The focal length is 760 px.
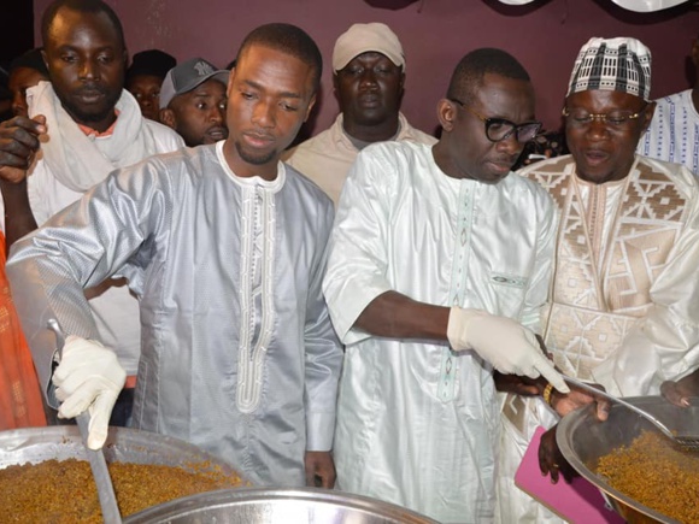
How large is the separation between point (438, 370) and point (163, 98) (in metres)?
1.71

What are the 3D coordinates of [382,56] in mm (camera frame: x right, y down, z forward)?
(139, -868, 3195)

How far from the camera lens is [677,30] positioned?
475 centimetres

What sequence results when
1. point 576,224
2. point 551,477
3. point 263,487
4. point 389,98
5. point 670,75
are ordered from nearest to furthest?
point 263,487 → point 551,477 → point 576,224 → point 389,98 → point 670,75

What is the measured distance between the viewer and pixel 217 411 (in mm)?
1834

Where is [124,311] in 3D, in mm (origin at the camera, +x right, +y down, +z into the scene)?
(-706, 155, 2368)

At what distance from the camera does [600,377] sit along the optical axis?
2.18 metres

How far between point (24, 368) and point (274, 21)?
9.35 feet

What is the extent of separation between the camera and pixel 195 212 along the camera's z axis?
6.03 ft

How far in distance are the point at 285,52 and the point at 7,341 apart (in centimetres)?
105

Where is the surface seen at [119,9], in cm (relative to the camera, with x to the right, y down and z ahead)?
(-129, -143, 425)

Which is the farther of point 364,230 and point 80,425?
point 364,230

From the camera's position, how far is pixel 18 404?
78.8 inches

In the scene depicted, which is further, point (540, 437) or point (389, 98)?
point (389, 98)

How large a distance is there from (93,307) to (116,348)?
0.15 m

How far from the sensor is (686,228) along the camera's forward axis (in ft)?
7.30

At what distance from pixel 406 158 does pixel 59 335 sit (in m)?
1.16

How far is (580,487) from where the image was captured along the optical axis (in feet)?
6.80

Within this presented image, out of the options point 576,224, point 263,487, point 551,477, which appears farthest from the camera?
point 576,224

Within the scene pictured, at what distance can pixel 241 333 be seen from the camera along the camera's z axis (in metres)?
1.84

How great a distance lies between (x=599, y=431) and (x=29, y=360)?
1.48 m

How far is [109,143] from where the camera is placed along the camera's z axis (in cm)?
244

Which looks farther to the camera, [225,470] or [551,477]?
[551,477]
